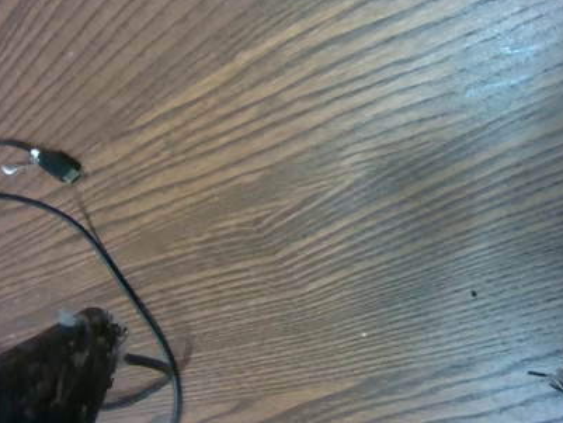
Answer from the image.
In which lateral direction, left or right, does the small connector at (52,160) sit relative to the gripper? Left.
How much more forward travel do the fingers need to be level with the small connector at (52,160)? 176 mm.
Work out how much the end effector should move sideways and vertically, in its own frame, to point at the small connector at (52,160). 180 mm left, then 38 mm down.
